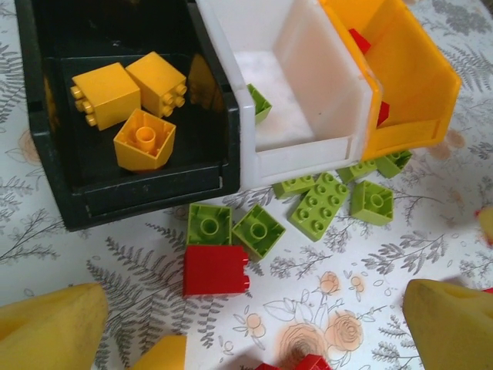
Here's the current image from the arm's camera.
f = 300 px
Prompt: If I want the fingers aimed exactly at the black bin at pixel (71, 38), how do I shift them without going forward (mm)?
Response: left by 153 mm, up by 74 mm

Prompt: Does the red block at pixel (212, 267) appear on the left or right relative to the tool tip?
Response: left

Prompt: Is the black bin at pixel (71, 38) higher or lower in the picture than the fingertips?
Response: higher

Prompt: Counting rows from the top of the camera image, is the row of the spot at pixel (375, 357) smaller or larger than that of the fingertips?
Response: larger

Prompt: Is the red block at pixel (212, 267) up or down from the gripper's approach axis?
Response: down

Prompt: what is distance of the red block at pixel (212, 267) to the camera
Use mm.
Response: about 198 mm

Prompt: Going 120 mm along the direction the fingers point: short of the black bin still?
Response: yes

